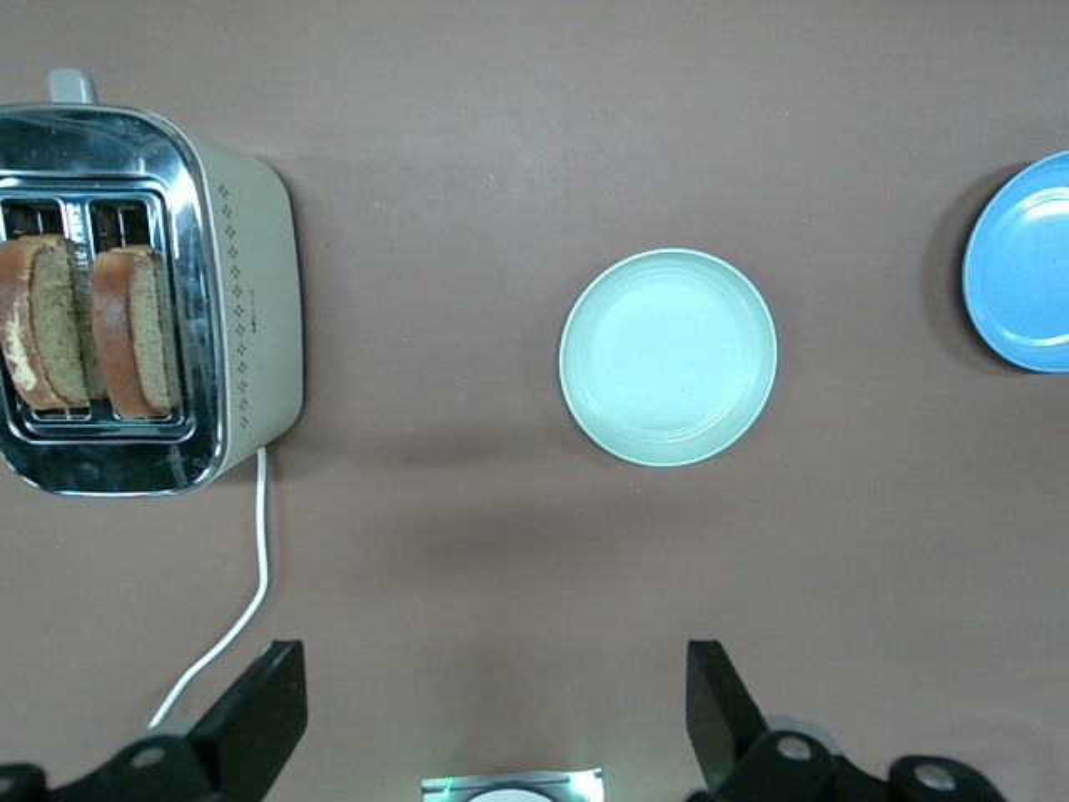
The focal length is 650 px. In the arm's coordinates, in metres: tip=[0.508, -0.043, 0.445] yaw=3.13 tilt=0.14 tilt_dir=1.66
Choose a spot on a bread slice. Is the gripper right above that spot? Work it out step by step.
Bread slice: pixel (39, 324)
Where the gripper would land: (521, 363)
Error right in the picture ≈ -0.274 m
Error up in the picture ≈ 0.065 m
Picture right, in the arm's axes = (cos(yaw), sin(yaw)) = (cos(3.13), sin(3.13)) = (-1.000, 0.012)
Picture up, in the arm's axes = (-sin(yaw), cos(yaw)) = (-0.012, -1.000)
Move = error right · picture right + error up · picture up = -0.274 · (-1.000, 0.012) + 0.065 · (-0.012, -1.000) = (0.273, -0.068) m
Target = tip + move = (0.508, -0.043) + (0.273, -0.068) = (0.781, -0.111) m
Distance to move = √(0.273² + (-0.068)²) = 0.281 m
Lined up (within 0.02 m)? 0.281 ≥ 0.02, so no
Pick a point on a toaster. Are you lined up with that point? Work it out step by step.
Toaster: pixel (106, 176)
Where the gripper would land: (521, 363)
Error right in the picture ≈ -0.248 m
Error up in the picture ≈ 0.150 m
Picture right, in the arm's axes = (cos(yaw), sin(yaw)) = (cos(3.13), sin(3.13)) = (-1.000, 0.012)
Picture up, in the arm's axes = (-sin(yaw), cos(yaw)) = (-0.012, -1.000)
Move = error right · picture right + error up · picture up = -0.248 · (-1.000, 0.012) + 0.150 · (-0.012, -1.000) = (0.246, -0.153) m
Target = tip + move = (0.508, -0.043) + (0.246, -0.153) = (0.754, -0.196) m
Distance to move = √(0.246² + (-0.153)²) = 0.290 m
Lined up (within 0.02 m)? 0.290 ≥ 0.02, so no
